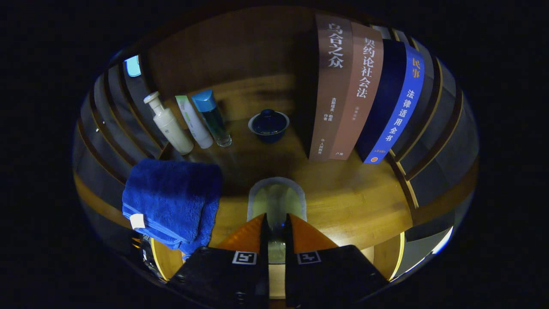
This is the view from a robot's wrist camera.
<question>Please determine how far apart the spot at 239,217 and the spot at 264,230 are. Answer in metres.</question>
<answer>0.104</answer>
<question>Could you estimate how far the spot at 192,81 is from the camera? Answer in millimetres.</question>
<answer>223</answer>
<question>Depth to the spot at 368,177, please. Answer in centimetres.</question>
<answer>21.2</answer>
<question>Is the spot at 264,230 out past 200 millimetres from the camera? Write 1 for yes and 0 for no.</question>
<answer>0</answer>
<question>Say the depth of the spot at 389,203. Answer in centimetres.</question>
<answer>17.2</answer>
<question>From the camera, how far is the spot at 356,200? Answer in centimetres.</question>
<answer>18.9</answer>
